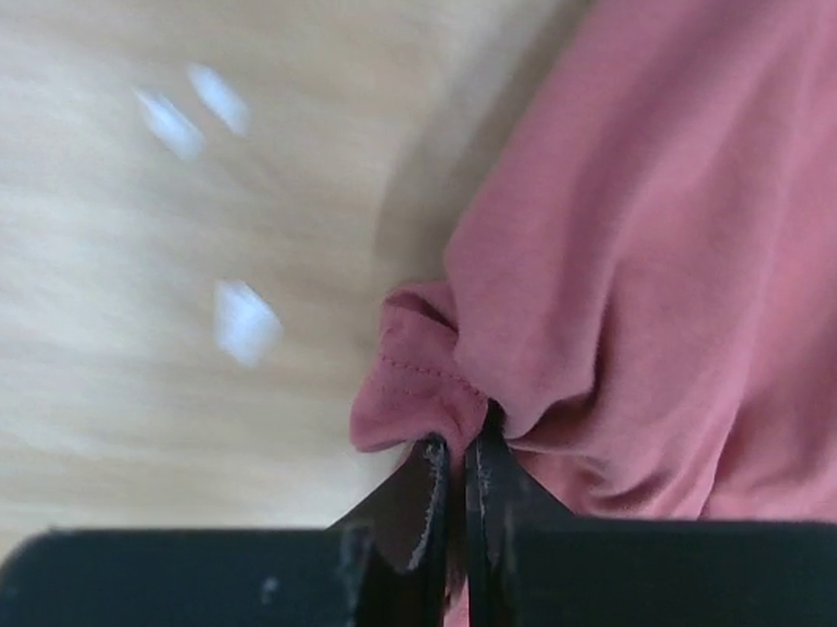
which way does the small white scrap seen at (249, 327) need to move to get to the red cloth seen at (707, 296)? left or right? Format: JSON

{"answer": "right"}

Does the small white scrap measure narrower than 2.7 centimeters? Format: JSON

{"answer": true}

